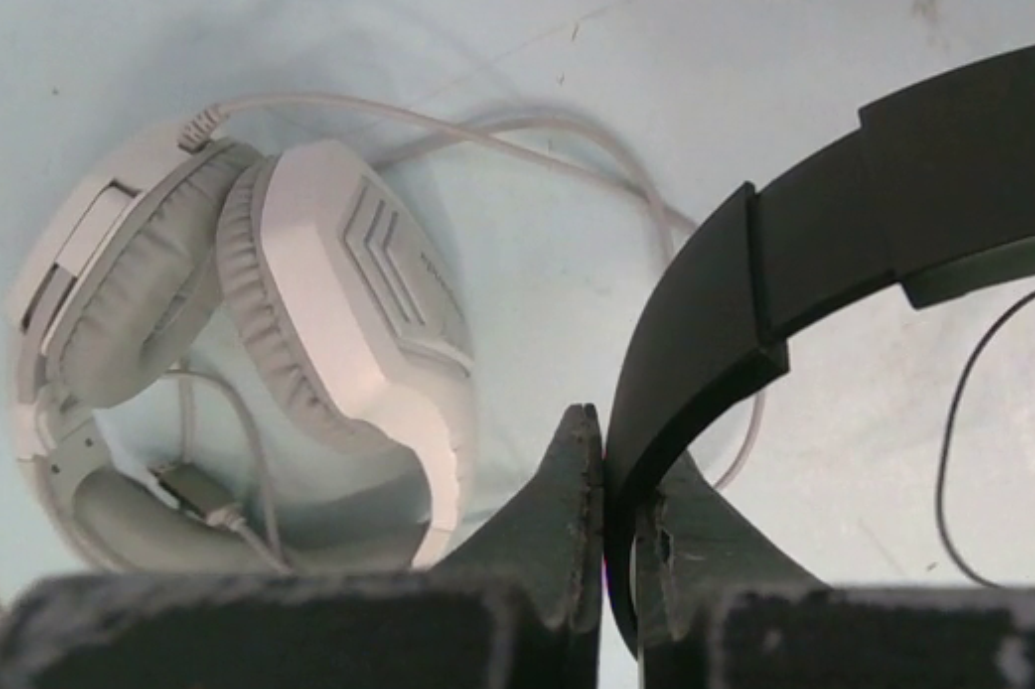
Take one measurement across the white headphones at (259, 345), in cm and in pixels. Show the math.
Real size ≈ 15.3 cm
Opposite edges: (14, 345), (467, 345)
Size in pixels = 467 − 14 = 453 px
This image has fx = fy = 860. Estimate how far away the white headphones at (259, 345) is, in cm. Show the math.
Depth = focal length × real size / size in pixels = 860 × 15.3 / 453 = 29.0 cm
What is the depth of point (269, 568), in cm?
36.5
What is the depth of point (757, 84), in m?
0.34
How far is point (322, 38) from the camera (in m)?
0.35
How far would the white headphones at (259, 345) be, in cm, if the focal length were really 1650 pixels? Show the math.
Depth = focal length × real size / size in pixels = 1650 × 15.3 / 453 = 55.7 cm
